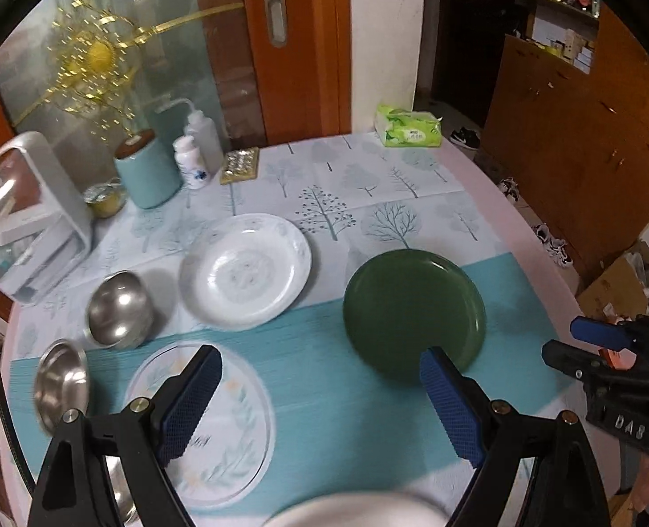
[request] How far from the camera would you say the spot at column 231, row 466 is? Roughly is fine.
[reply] Somewhere near 22 centimetres.
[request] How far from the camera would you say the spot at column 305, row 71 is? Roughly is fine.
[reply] Somewhere near 45 centimetres.
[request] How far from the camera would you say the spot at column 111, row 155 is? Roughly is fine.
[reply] Somewhere near 47 centimetres.
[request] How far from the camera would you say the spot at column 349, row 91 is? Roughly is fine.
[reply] Somewhere near 50 centimetres.
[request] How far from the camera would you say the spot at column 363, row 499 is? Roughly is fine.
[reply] Somewhere near 18 centimetres.
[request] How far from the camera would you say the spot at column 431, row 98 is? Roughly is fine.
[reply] Somewhere near 259 centimetres.
